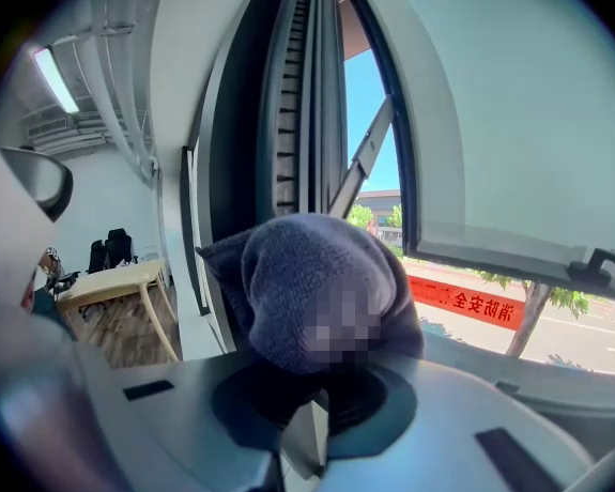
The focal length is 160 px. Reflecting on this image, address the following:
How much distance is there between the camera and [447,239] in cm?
25.3

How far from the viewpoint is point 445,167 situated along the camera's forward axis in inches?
8.33

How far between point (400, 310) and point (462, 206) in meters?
0.28

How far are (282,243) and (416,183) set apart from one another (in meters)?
0.30

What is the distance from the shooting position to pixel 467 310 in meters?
2.29

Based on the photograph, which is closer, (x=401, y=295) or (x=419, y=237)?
(x=401, y=295)

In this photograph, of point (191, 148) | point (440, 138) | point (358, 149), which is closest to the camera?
point (358, 149)

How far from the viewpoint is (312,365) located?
0.218 feet

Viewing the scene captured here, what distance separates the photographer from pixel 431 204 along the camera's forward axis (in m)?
0.26

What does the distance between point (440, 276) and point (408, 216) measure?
372.9cm

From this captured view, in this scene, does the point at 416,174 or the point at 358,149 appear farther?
the point at 416,174

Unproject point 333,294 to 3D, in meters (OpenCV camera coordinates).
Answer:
(0.012, 0.023, 0.073)

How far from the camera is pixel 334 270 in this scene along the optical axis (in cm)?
7.4

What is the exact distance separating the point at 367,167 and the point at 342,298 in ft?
0.47

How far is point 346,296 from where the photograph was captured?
0.07 meters

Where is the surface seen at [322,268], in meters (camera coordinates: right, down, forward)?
(0.007, 0.011, 0.075)

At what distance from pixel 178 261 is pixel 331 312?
102.89 inches

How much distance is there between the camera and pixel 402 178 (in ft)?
0.86

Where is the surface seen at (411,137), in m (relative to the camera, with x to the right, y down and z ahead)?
(0.177, -0.196, 0.223)

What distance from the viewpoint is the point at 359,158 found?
14.9 centimetres

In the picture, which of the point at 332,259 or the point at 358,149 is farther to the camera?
the point at 358,149

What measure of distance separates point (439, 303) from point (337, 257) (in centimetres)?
428.6

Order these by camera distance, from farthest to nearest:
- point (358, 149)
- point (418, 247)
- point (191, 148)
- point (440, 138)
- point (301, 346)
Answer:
point (191, 148), point (418, 247), point (440, 138), point (358, 149), point (301, 346)
